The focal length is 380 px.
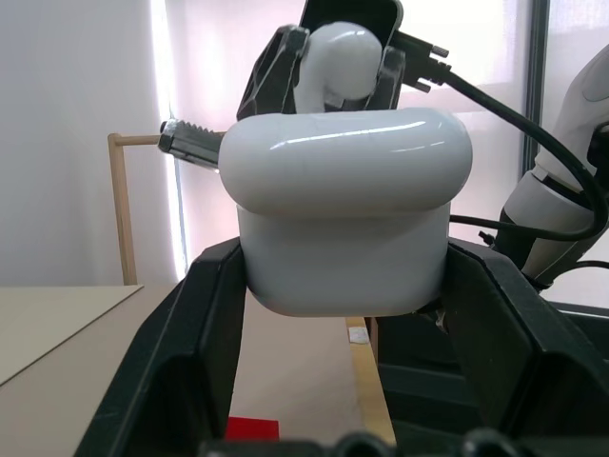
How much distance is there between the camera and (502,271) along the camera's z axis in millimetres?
73

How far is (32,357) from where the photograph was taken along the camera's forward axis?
0.465 metres

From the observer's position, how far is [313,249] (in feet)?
0.285

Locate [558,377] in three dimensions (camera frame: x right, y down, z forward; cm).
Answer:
(4.2, 2.5, 6.1)

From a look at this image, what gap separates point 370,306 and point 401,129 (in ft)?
0.135

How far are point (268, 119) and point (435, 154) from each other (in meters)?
0.034

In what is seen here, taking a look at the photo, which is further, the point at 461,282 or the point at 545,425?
the point at 461,282

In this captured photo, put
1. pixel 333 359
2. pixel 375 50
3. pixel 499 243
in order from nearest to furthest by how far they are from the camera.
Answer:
pixel 375 50 < pixel 499 243 < pixel 333 359

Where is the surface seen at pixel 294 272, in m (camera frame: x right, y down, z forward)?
(-0.003, 0.010, 0.089)

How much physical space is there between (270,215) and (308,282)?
1.9 centimetres

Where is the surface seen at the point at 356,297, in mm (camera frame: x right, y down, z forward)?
(12, 16, 89)

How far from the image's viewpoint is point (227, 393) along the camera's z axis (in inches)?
2.94

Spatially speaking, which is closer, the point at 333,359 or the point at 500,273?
the point at 500,273

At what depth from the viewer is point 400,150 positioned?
2.84 inches

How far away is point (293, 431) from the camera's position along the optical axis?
31.0cm

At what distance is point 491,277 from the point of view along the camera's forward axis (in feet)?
0.238

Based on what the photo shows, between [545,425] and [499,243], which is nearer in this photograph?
[545,425]

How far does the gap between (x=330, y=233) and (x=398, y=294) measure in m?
0.022

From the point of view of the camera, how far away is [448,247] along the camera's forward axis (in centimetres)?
9.2

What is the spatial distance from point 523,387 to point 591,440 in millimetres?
13

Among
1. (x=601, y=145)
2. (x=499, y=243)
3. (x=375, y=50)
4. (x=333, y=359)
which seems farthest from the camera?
(x=333, y=359)

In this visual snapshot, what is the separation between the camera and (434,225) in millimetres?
84
